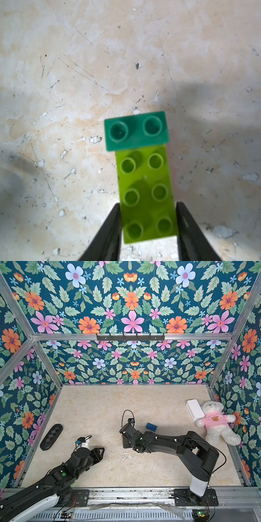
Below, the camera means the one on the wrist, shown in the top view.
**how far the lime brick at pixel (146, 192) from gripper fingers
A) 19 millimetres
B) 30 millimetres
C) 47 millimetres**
A

